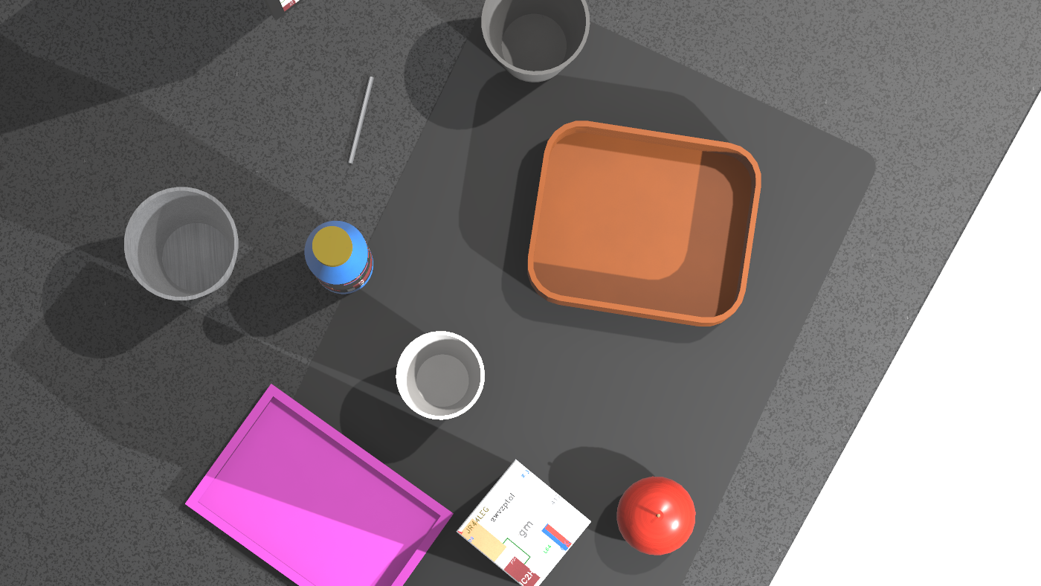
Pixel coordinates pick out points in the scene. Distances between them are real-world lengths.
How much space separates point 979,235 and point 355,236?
1142 mm

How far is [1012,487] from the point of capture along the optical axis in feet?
9.96

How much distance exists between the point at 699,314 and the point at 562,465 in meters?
0.16

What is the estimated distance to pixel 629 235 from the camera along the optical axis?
2.23m

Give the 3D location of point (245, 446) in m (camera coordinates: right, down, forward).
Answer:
(-0.222, 0.124, 2.213)

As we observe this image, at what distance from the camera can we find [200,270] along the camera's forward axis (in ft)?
7.30

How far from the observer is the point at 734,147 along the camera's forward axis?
2.20 metres

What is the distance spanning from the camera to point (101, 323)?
2225mm

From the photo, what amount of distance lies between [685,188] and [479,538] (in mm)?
373

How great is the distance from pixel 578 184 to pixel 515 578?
1.202 ft

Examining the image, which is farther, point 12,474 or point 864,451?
point 864,451

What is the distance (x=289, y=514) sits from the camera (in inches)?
86.96

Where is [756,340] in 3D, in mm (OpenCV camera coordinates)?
(191, 39, 2226)

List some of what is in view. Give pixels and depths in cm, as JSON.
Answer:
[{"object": "cup", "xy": [440, 375], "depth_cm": 221.8}]

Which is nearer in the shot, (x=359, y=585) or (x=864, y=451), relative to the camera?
(x=359, y=585)

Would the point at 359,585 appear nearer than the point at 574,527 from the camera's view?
No

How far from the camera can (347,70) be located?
7.359ft

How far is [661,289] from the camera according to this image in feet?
7.30
